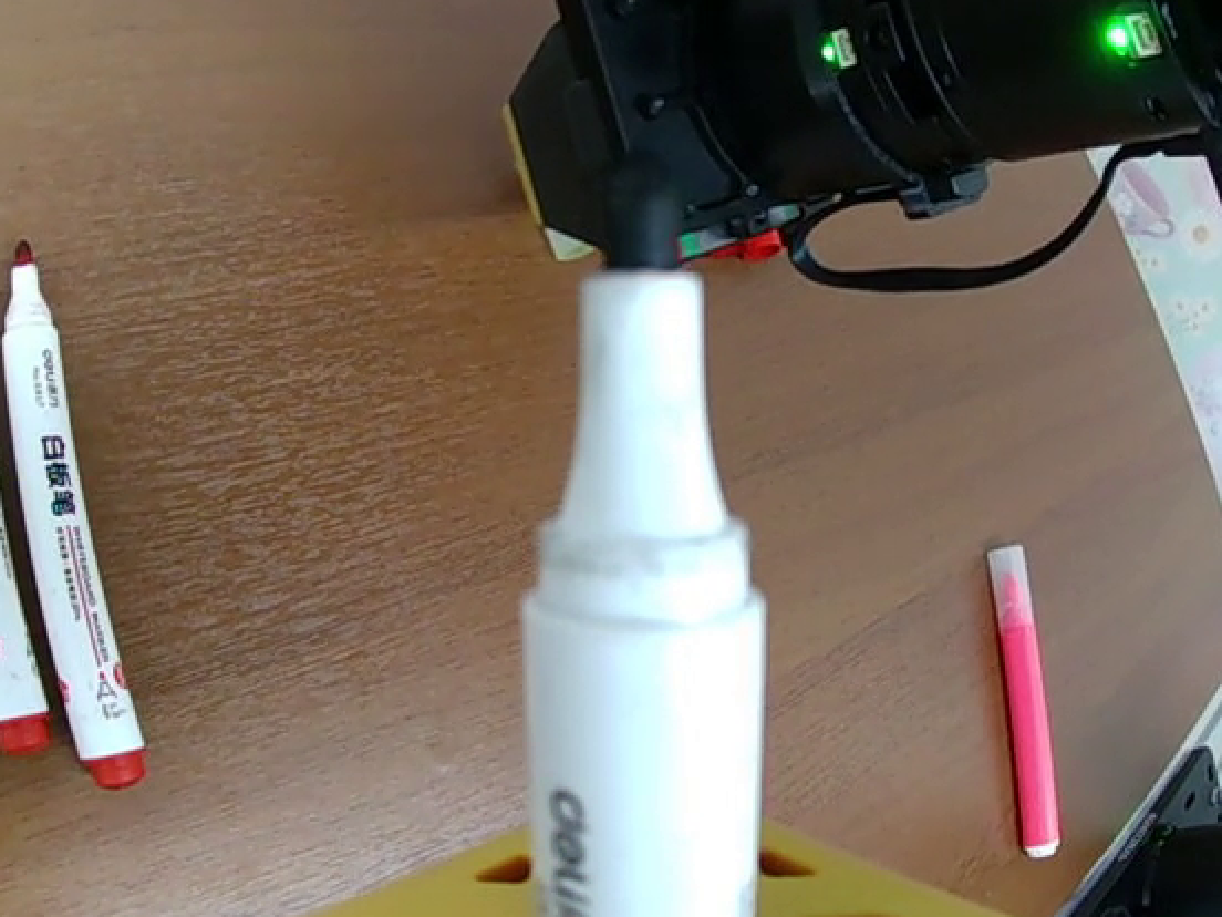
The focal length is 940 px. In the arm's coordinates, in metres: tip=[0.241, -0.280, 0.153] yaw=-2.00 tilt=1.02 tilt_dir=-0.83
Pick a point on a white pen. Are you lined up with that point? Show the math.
White pen: at (647, 720)
Where the gripper would land if it went straight down: (337, 786)
Offset right in the picture ≈ -0.030 m (measured in the arm's xy plane; from this camera angle, the point appears right of the landing spot)
Offset up in the picture ≈ 0.010 m
Picture right, in the arm's axes = (cos(yaw), sin(yaw)) = (cos(-2.00), sin(-2.00)) = (-0.416, -0.909)
Picture up, in the arm's axes = (-sin(yaw), cos(yaw)) = (0.909, -0.416)
Move = offset right × picture right + offset up × picture up = -0.030 × (-0.416, -0.909) + 0.010 × (0.909, -0.416) = (0.022, 0.023) m
New position = tip + move = (0.241, -0.280) + (0.022, 0.023) = (0.263, -0.257) m
Distance to move = √(0.022² + 0.023²) = 0.032 m
Lined up (within 0.02 m)? 0.032 ≥ 0.02, so no
